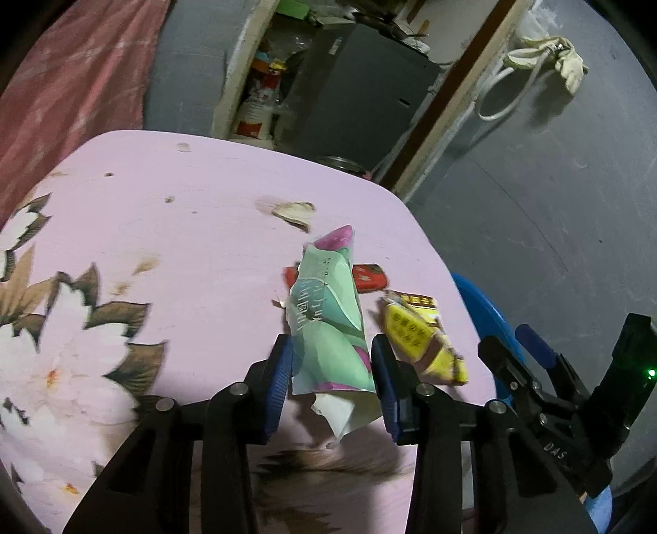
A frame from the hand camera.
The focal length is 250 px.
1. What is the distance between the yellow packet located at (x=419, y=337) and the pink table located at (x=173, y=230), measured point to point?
17.9 cm
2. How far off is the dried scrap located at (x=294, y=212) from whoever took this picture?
21.8 cm
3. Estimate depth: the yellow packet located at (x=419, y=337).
14.7 cm
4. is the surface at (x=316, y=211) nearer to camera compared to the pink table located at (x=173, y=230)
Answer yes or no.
No
